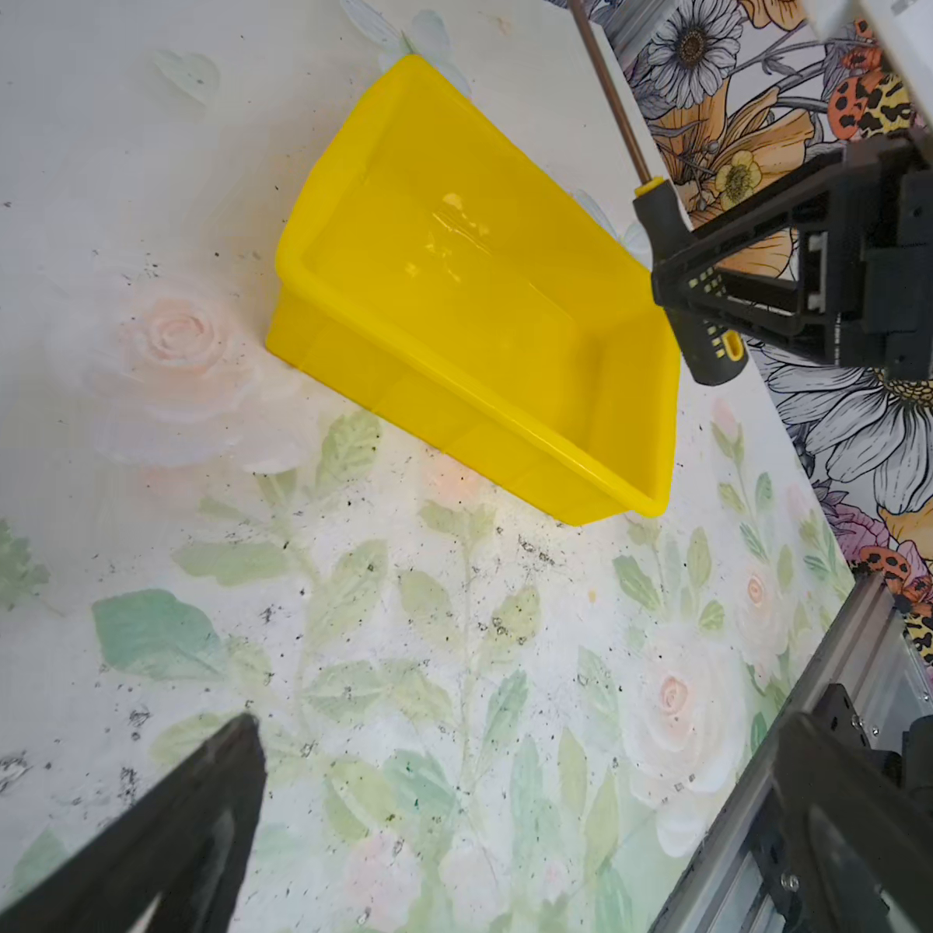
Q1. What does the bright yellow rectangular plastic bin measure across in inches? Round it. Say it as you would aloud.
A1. ten inches

